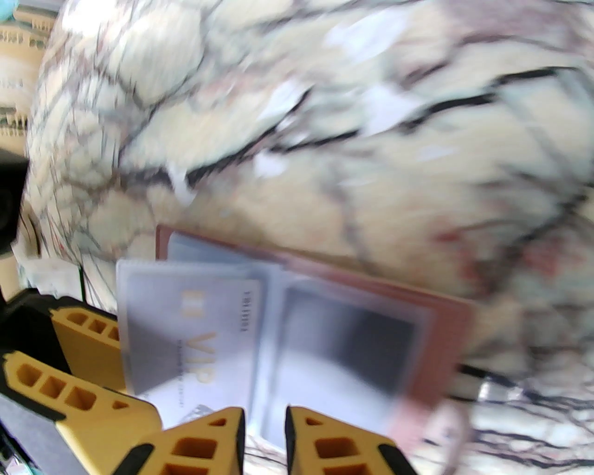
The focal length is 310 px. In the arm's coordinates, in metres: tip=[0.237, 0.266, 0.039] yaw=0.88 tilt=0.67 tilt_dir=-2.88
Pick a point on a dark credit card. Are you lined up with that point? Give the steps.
Dark credit card: at (347, 343)
Going straight down, the gripper lands at: (316, 357)
Error right in the image ≈ 0.012 m
Error up in the image ≈ 0.009 m
Image right, in the arm's axes = (cos(yaw), sin(yaw)) = (cos(0.88), sin(0.88)) = (0.637, 0.771)
Image up, in the arm's axes = (-sin(yaw), cos(yaw)) = (-0.771, 0.637)
Move = error right × image right + error up × image up = 0.012 × (0.637, 0.771) + 0.009 × (-0.771, 0.637) = (0.001, 0.015) m
Goal = tip + move = (0.237, 0.266) + (0.001, 0.015) = (0.238, 0.281) m
Distance to move = √(0.001² + 0.015²) = 0.015 m
Lined up (within 0.02 m)? 0.015 < 0.02, so yes
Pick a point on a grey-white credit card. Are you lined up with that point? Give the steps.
Grey-white credit card: at (184, 333)
Going straight down, the gripper lands at: (316, 357)
Error right in the image ≈ -0.044 m
Error up in the image ≈ 0.011 m
Image right, in the arm's axes = (cos(yaw), sin(yaw)) = (cos(0.88), sin(0.88)) = (0.637, 0.771)
Image up, in the arm's axes = (-sin(yaw), cos(yaw)) = (-0.771, 0.637)
Move = error right × image right + error up × image up = -0.044 × (0.637, 0.771) + 0.011 × (-0.771, 0.637) = (-0.037, -0.027) m
Goal = tip + move = (0.237, 0.266) + (-0.037, -0.027) = (0.200, 0.239) m
Distance to move = √((-0.037)² + (-0.027)²) = 0.046 m
Lined up (within 0.02 m)? 0.046 ≥ 0.02, so no
